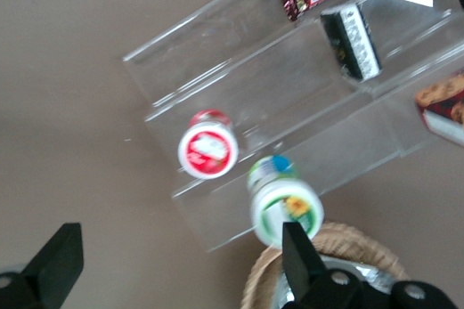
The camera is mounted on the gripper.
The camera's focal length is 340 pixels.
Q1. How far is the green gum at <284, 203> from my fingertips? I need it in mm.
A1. 142 millimetres

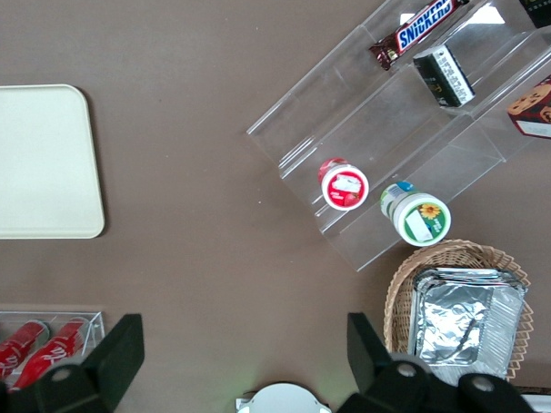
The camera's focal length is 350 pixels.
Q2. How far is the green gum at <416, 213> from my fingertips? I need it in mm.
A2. 262 millimetres

